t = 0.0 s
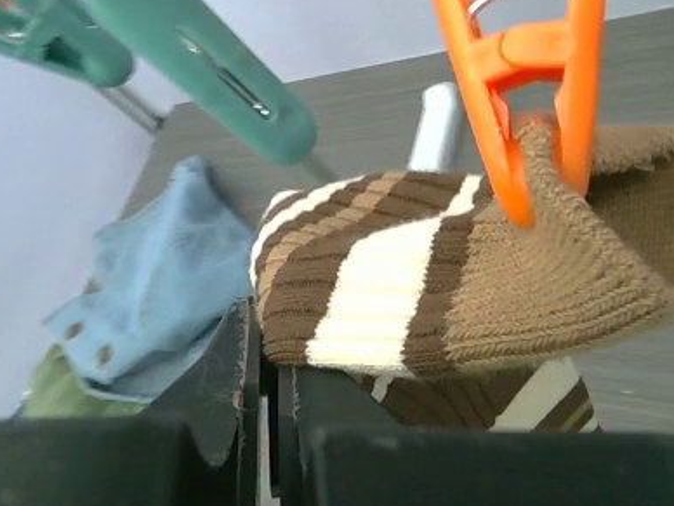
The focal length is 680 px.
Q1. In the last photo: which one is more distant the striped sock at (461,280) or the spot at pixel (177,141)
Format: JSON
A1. {"result": "spot at pixel (177,141)"}

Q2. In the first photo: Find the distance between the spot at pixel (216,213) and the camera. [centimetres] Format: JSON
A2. {"result_cm": 73.6}

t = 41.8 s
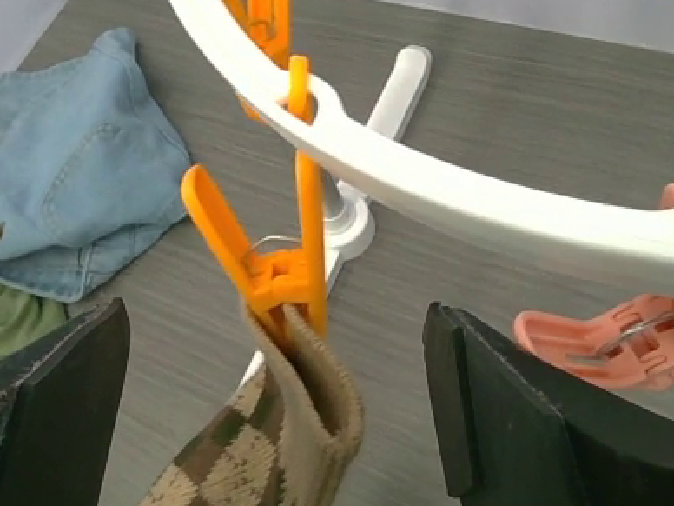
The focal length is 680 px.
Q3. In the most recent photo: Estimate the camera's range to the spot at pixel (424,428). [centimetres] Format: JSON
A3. {"result_cm": 50.7}

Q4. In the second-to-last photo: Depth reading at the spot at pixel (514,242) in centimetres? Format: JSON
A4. {"result_cm": 11.2}

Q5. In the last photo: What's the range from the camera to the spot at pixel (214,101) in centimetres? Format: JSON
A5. {"result_cm": 69.5}

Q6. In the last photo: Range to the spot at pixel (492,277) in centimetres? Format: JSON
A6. {"result_cm": 54.4}

